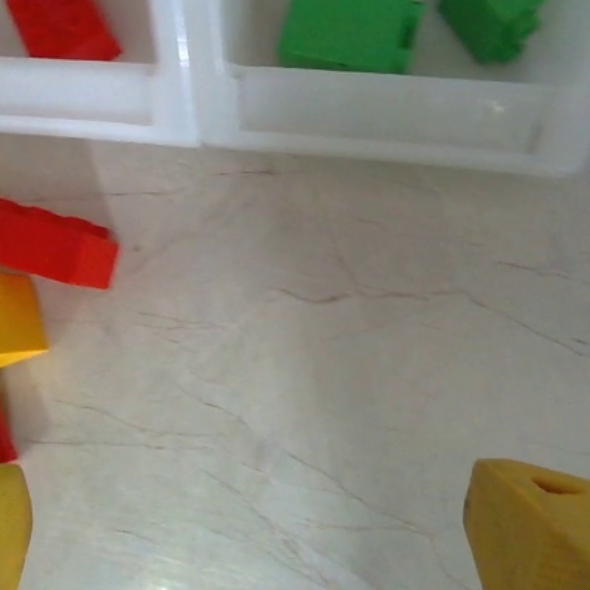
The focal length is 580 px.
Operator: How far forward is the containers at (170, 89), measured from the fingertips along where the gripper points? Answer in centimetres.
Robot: about 12.2 cm
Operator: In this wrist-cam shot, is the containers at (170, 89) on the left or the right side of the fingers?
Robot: left
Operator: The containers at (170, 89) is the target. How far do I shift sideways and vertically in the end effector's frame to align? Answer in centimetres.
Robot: 2.3 cm to the left; 4.4 cm up
